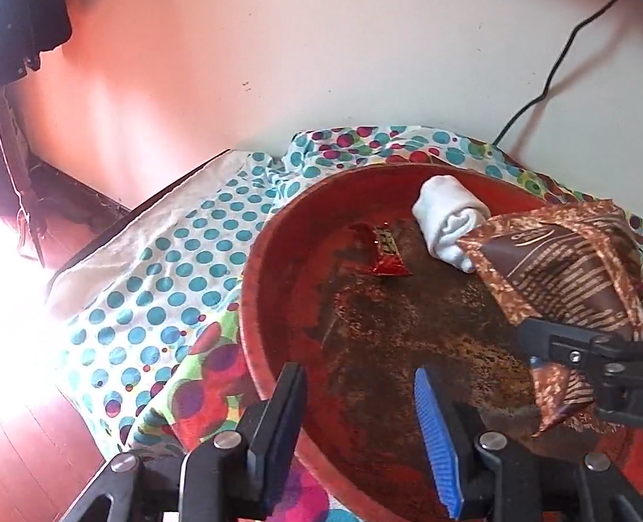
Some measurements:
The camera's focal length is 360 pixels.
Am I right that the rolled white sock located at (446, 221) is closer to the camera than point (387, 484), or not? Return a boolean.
False

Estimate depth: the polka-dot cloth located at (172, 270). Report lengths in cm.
45.0 cm

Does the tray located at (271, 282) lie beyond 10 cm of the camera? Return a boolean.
True

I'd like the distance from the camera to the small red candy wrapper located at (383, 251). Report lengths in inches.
9.9 in

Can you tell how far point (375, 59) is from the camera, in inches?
18.4 in

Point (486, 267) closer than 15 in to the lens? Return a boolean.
True

